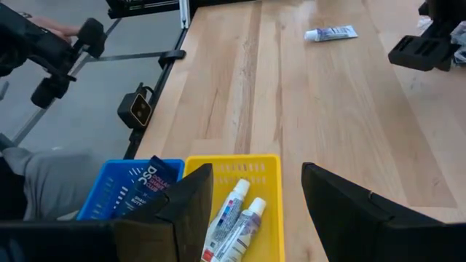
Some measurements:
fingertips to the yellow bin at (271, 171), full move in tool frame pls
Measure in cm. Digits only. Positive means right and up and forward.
(3.3, -8.6, 15.2)
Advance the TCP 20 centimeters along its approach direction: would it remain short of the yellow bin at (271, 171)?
Nope
